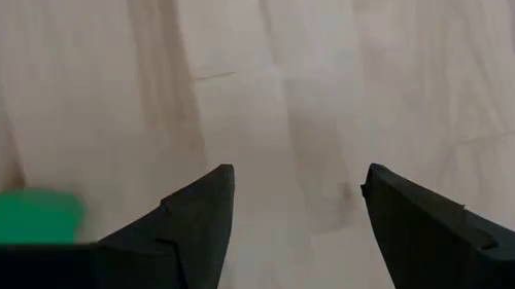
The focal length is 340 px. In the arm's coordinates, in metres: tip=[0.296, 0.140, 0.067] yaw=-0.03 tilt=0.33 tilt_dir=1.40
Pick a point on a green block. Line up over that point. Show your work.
Green block: at (36, 215)
Where the gripper would land: (286, 148)
Offset right in the image ≈ -0.115 m
Offset up in the image ≈ -0.026 m
Image right, in the arm's axes = (cos(yaw), sin(yaw)) = (cos(-0.03), sin(-0.03)) = (1.000, -0.030)
Image up, in the arm's axes = (-sin(yaw), cos(yaw)) = (0.030, 1.000)
Move = offset right * image right + offset up * image up = -0.115 * (1.000, -0.030) + (-0.026) * (0.030, 1.000) = (-0.116, -0.023) m
New position = tip + move = (0.296, 0.140) + (-0.116, -0.023) = (0.180, 0.117) m
Distance to move = sqrt((-0.116)^2 + (-0.023)^2) = 0.118 m
Lined up before the move (within 0.02 m)? 0.118 >= 0.02, so no
